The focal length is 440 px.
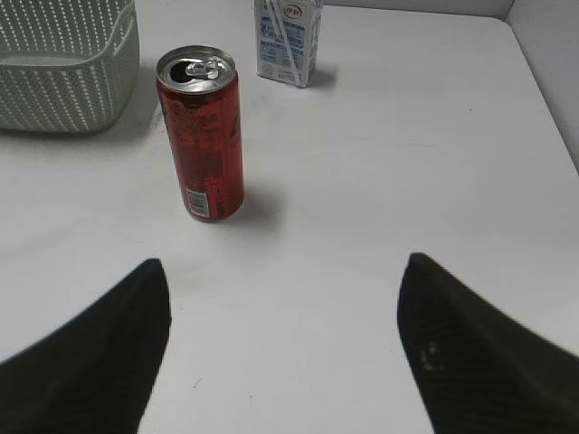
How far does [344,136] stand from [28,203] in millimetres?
301

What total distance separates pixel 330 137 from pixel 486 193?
159mm

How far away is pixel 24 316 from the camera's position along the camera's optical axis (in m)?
0.327

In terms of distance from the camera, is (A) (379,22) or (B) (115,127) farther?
(A) (379,22)

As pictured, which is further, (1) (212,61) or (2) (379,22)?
(2) (379,22)

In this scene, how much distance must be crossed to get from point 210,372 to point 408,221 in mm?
207

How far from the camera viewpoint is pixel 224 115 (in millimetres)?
304

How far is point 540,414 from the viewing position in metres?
0.062

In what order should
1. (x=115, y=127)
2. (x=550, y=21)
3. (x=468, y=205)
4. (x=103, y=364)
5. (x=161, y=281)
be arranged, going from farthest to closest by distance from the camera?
(x=550, y=21)
(x=115, y=127)
(x=468, y=205)
(x=161, y=281)
(x=103, y=364)

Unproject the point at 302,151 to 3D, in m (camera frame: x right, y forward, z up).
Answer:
(0.011, 0.445, 0.049)

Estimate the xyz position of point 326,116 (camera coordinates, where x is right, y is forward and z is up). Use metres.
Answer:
(0.037, 0.479, 0.091)

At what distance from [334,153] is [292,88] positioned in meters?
0.111

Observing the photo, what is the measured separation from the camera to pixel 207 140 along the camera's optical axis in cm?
31.2

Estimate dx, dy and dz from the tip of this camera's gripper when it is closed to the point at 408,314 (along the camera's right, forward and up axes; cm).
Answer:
(3.1, -0.6, -0.4)

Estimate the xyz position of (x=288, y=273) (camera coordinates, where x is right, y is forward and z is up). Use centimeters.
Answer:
(-0.3, 35.8, -5.9)

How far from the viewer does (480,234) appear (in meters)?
0.389

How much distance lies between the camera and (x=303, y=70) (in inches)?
19.27

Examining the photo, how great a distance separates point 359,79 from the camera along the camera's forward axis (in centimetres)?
52.3

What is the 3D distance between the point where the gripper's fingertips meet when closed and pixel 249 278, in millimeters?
237

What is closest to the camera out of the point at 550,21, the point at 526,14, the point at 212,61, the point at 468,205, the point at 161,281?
the point at 161,281

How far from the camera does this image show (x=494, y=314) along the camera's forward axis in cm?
8.9

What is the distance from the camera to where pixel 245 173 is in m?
0.423

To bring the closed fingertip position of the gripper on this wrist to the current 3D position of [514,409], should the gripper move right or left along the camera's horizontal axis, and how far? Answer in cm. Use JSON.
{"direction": "right", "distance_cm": 3.5}

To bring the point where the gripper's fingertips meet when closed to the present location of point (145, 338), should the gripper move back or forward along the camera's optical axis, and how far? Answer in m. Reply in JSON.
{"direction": "back", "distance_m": 0.021}

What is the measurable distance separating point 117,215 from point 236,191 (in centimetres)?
10.7

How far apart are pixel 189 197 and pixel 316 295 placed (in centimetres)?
12.9

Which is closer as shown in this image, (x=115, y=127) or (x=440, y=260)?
(x=440, y=260)
